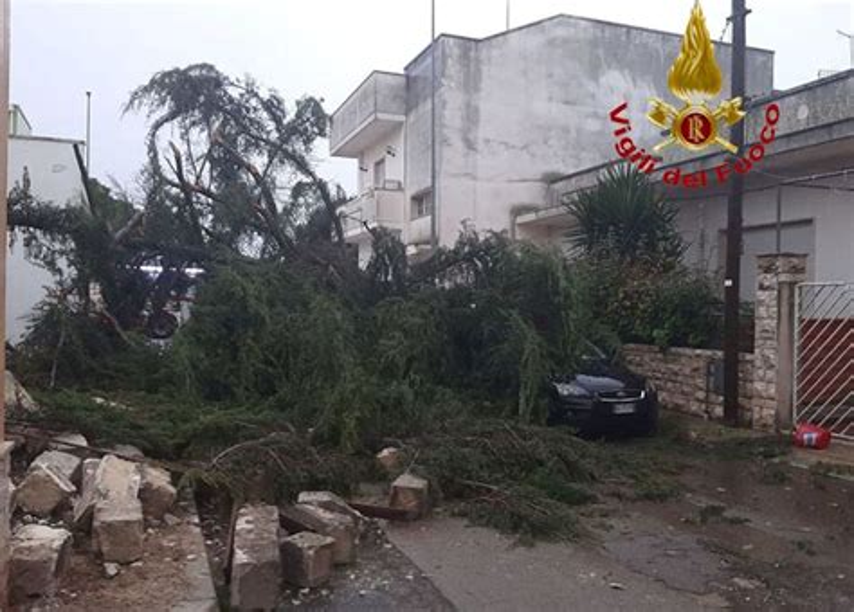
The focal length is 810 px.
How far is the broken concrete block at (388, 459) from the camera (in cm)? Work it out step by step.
Edge pixels: (388, 446), (388, 472)
Physical size ≈ 25.0 cm
Apparent size = 472 - 446 = 26 px
Distance = focal length · physical size / apparent size = 810 · 25.0 / 26 = 778.8 cm
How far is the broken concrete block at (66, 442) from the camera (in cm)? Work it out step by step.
Edge pixels: (49, 443), (88, 453)
Physical size ≈ 35.3 cm
Apparent size = √((88 - 49)² + (453 - 443)²) = 40 px
Distance = focal length · physical size / apparent size = 810 · 35.3 / 40 = 714.8 cm
